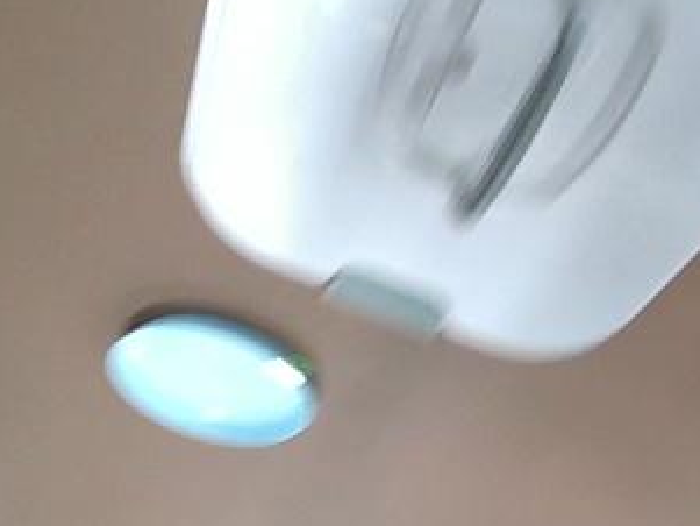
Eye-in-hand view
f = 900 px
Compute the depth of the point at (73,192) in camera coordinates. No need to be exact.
about 72cm
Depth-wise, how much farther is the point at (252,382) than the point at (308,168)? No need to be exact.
about 43cm
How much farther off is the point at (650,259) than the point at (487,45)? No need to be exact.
about 6cm
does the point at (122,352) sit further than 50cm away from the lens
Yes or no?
yes
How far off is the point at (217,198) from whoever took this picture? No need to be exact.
about 46cm
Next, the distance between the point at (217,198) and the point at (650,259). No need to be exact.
about 21cm
